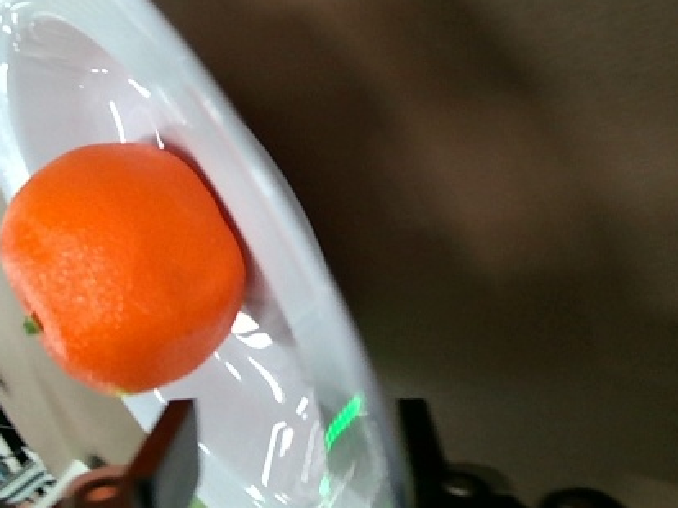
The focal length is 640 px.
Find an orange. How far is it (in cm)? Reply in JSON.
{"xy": [122, 253], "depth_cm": 14.5}
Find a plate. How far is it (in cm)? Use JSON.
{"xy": [66, 59], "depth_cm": 17.7}
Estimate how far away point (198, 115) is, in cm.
11.7
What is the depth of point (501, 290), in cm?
14.0
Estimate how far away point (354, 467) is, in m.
0.129
